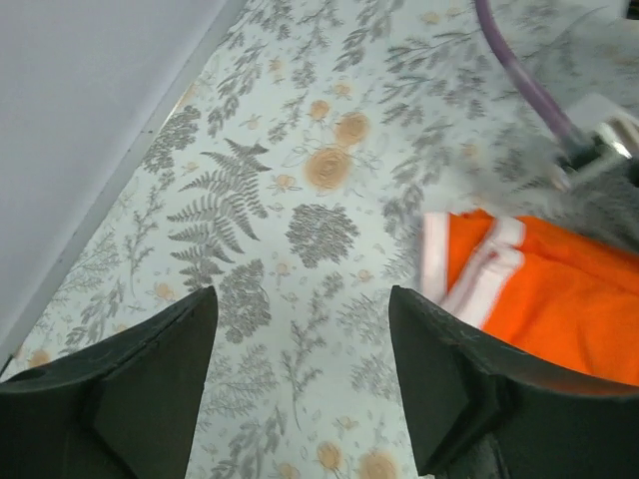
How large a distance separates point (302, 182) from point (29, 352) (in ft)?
1.097

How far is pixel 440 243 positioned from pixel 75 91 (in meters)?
0.333

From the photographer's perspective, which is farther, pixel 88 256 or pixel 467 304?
pixel 88 256

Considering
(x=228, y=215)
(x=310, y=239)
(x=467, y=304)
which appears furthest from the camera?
(x=228, y=215)

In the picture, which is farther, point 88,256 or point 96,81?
point 88,256

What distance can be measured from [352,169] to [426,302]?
10.41 inches

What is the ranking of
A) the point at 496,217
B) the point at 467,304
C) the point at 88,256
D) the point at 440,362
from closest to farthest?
the point at 440,362 < the point at 467,304 < the point at 496,217 < the point at 88,256

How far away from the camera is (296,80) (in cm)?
40.8

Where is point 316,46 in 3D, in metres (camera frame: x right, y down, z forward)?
(-0.003, -0.184, 0.410)

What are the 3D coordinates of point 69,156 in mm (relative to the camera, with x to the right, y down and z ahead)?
(-233, -78, 390)

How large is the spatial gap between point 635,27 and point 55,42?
45.1 centimetres

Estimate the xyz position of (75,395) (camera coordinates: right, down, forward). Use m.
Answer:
(-0.035, 0.022, 0.059)

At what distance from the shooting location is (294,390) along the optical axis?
35.1 centimetres

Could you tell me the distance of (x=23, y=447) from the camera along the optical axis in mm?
53

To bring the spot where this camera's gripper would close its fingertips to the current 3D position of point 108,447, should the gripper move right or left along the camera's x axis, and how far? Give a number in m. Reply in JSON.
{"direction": "left", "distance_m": 0.028}

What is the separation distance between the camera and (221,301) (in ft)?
1.261

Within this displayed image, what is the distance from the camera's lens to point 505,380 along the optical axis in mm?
69

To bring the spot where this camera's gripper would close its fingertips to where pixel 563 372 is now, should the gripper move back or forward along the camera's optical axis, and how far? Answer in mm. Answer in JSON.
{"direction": "back", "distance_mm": 71}

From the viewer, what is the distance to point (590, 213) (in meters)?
0.319

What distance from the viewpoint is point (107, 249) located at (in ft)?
1.408

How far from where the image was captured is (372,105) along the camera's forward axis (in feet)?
1.253

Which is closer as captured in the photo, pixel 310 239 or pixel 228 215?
pixel 310 239

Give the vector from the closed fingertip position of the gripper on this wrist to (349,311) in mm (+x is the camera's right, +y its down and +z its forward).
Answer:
(32, 39, 203)

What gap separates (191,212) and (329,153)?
0.145 meters

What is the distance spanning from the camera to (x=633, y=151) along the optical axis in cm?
22.5

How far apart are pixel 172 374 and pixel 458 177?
11.78 inches

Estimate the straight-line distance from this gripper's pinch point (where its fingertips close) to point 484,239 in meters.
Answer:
0.206
